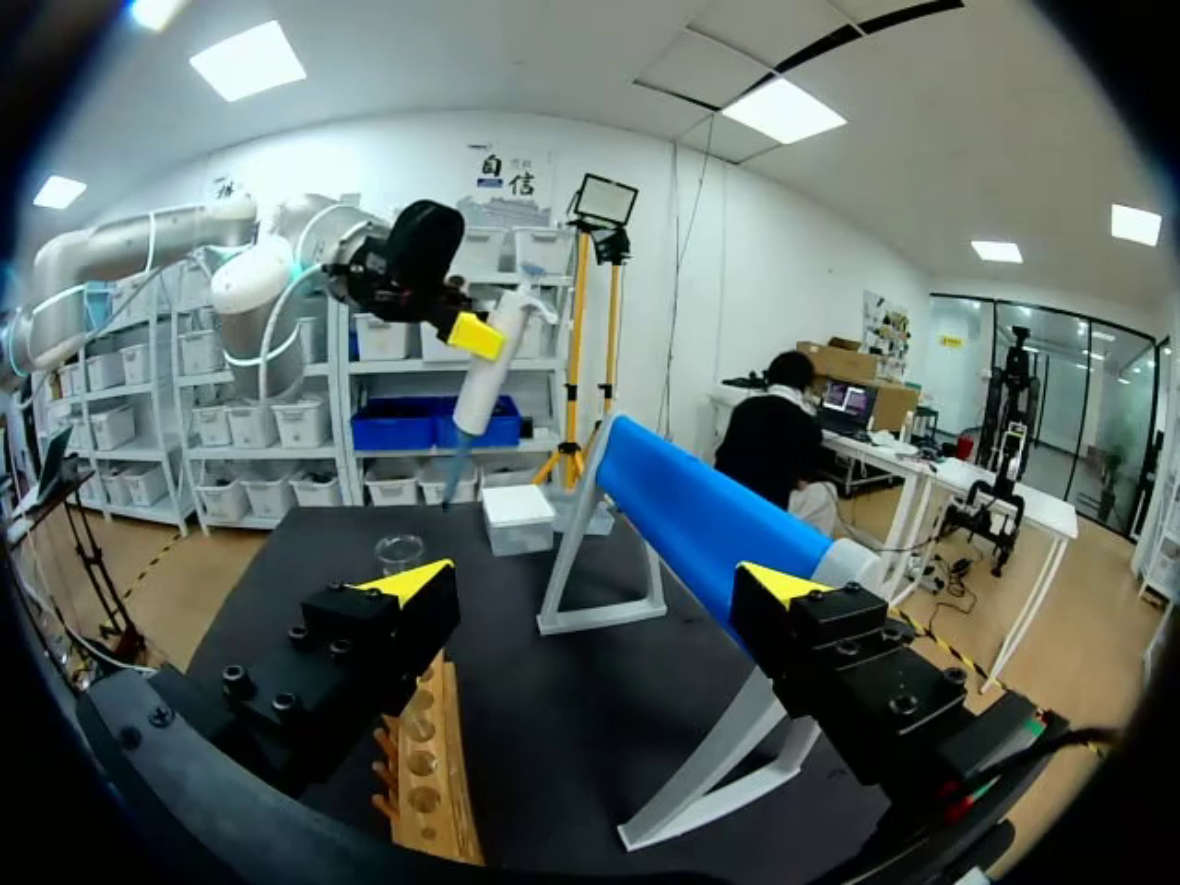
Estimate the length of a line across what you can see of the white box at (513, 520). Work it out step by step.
Physical size ≈ 10.9 cm
Edges: (485, 524), (554, 515)
Apparent size = √((554 − 485)² + (524 − 515)²) = 70 px
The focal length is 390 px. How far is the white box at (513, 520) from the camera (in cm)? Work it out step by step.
Depth = focal length × physical size ÷ apparent size = 390 × 10.9 ÷ 70 = 60.7 cm
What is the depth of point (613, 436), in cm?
36.7
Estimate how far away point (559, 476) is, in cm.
225.0
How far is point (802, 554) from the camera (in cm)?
14.7
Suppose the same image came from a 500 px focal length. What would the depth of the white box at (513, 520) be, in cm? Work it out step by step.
Depth = focal length × physical size ÷ apparent size = 500 × 10.9 ÷ 70 = 77.9 cm
